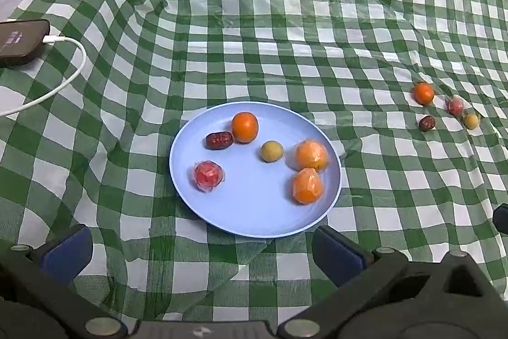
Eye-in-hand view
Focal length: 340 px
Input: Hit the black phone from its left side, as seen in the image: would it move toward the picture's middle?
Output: Yes.
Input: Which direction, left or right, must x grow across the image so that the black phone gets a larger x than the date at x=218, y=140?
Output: Left.
